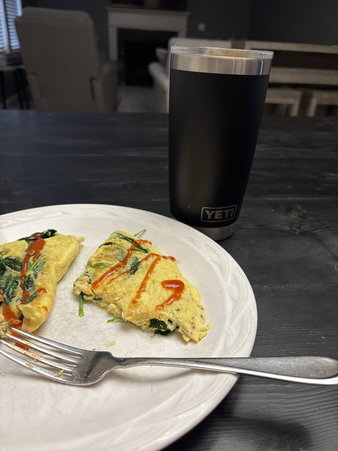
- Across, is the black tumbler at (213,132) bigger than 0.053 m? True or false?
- True.
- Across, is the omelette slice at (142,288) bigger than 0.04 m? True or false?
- True.
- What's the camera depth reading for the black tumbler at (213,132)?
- Around 0.367 m.
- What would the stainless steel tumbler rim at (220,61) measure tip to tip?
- Around 0.083 m.
